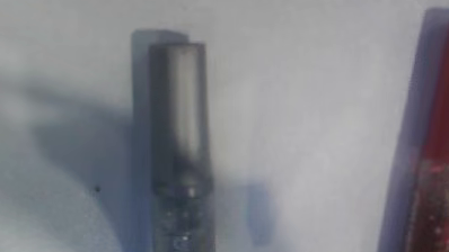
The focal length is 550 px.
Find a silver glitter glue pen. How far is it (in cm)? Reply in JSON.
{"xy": [183, 215], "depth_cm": 12.3}
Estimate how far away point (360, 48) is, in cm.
12.9
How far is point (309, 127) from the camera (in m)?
0.132
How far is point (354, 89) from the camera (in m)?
0.131
